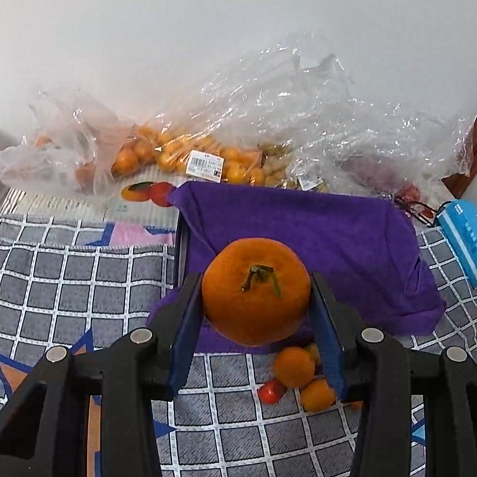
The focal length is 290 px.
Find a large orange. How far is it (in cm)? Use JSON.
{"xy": [256, 284], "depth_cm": 9.4}
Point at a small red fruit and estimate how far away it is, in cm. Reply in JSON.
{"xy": [272, 391], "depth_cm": 22.7}
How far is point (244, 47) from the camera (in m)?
0.41
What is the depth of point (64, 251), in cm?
29.4
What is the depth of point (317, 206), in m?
0.42
